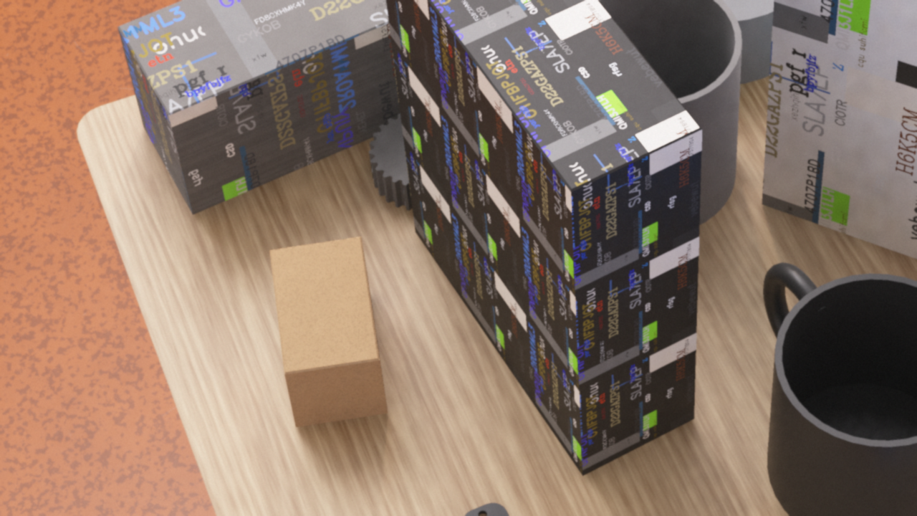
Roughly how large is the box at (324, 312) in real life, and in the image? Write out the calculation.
Actual span ≈ 8.1 cm
Opposite edges: (314, 244), (340, 420)
Span in the image = √((340 - 314)² + (420 - 244)²) = 178 px
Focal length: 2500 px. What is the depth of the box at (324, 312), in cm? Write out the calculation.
Depth = focal length × actual span / span in the image = 2500 × 8.1 / 178 = 113.8 cm
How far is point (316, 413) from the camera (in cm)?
113.6
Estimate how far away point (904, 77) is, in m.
1.082
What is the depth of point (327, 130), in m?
1.220
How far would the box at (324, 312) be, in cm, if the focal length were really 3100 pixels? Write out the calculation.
Depth = focal length × actual span / span in the image = 3100 × 8.1 / 178 = 141.1 cm
